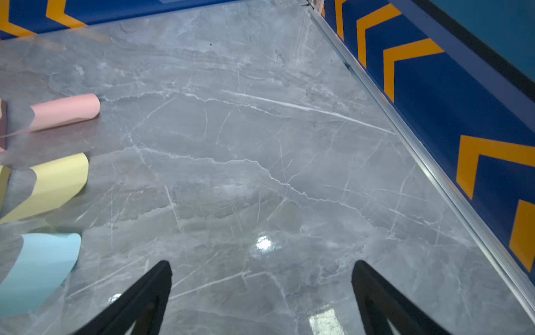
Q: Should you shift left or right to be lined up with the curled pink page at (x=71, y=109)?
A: left
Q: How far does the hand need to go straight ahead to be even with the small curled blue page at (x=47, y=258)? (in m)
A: 0.051 metres
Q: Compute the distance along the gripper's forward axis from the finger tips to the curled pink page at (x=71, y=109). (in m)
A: 0.167 metres
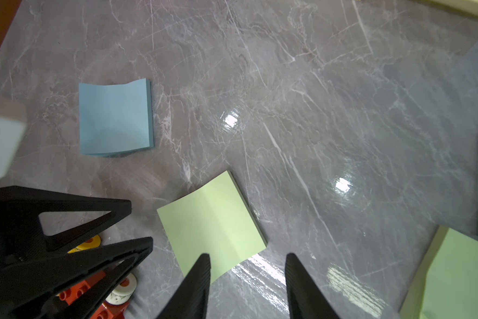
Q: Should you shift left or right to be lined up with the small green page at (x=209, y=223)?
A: left
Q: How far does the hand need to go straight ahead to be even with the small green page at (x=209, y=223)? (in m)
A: 0.072 metres
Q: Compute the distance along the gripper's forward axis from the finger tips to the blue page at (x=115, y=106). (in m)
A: 0.154 metres
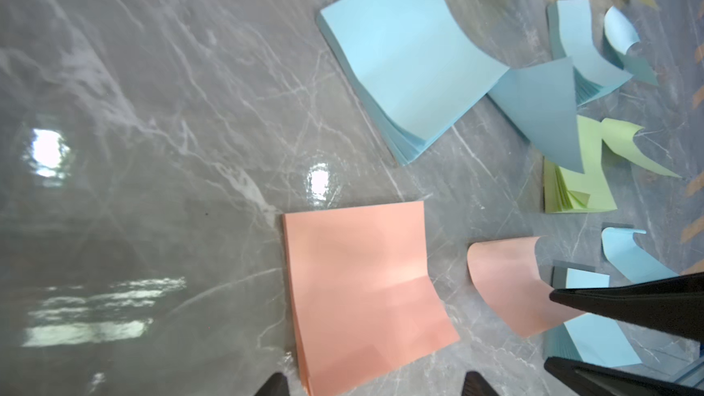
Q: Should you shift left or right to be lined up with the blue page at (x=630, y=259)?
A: right
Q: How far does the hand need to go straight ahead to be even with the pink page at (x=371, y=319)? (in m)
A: 0.040 metres
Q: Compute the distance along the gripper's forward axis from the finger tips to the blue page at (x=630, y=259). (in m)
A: 0.181 metres
